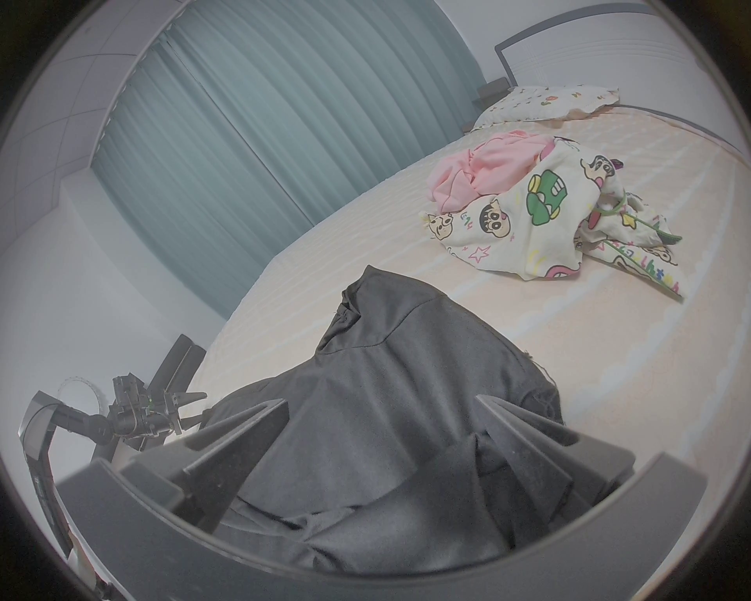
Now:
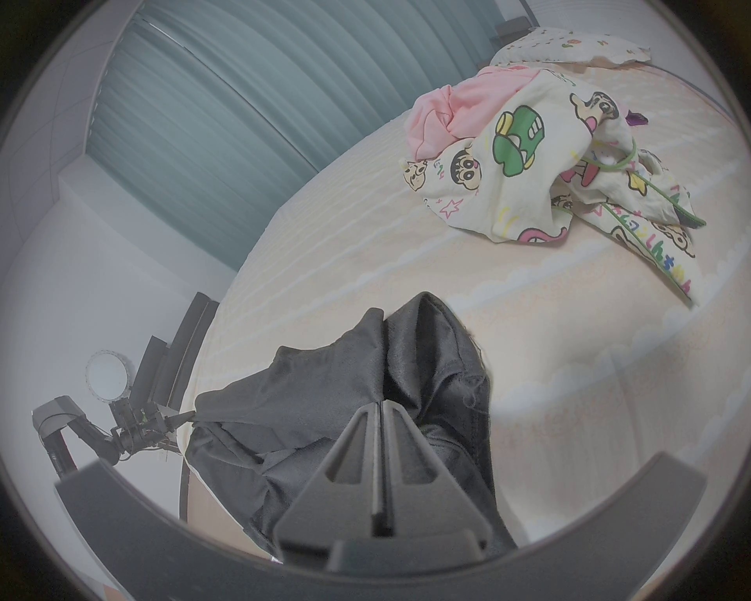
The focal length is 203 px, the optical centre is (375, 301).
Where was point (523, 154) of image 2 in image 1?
[549, 207]
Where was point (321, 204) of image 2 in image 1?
[328, 254]
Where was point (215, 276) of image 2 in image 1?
[201, 320]
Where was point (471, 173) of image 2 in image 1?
[498, 223]
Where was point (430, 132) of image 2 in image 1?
[458, 188]
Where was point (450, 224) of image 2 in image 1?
[479, 268]
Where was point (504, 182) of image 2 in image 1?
[533, 230]
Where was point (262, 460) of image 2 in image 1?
[298, 525]
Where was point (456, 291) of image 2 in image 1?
[501, 324]
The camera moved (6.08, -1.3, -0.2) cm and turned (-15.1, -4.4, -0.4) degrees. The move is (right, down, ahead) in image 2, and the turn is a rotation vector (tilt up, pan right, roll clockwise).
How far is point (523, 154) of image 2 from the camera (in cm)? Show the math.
In image 1: (549, 207)
Lens distortion: too large to triangulate
Depth by eye ≈ 9.5 cm
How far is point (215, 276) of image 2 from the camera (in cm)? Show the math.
In image 1: (201, 320)
Lens distortion: too large to triangulate
Depth by eye ≈ 198.5 cm
